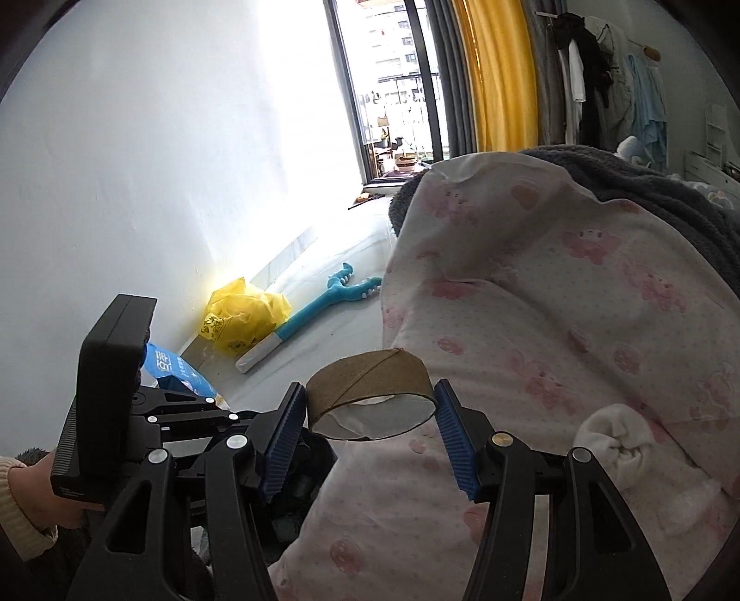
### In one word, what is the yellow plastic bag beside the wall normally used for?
Carrying

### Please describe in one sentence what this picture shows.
A black gripper holds a short brown cardboard ring in front of a bed with pink-printed white fabric, while a yellow plastic bag and a blue-and-white object lie beside the wall and a window and hanging clothes are visible in the background.

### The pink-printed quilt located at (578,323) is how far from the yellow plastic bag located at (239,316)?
approximately 93.8 cm

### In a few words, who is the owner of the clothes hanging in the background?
The photo cannot tell.

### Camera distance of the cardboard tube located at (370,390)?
approximately 10.0 cm

